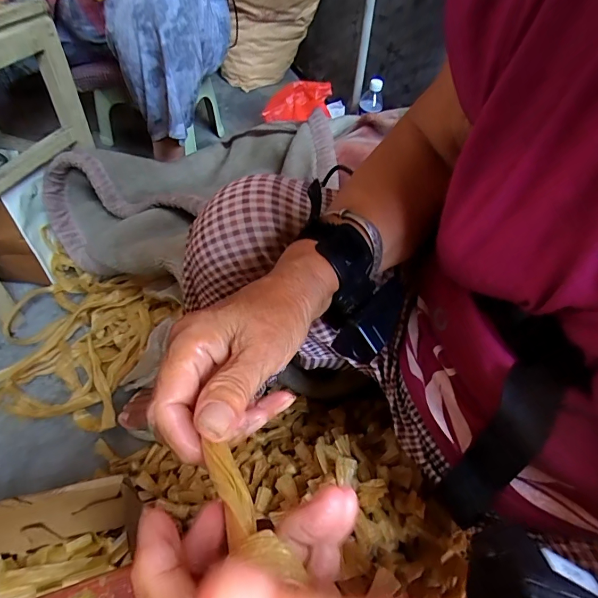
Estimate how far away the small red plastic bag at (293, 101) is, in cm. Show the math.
Edge pixels: (262, 112), (328, 112)
Actual span ≈ 19.2 cm
Span in pixels = 328 − 262 = 66 px
Focal length ≈ 400 px
Depth = focal length × actual span ÷ span in pixels = 400 × 19.2 ÷ 66 = 116.4 cm
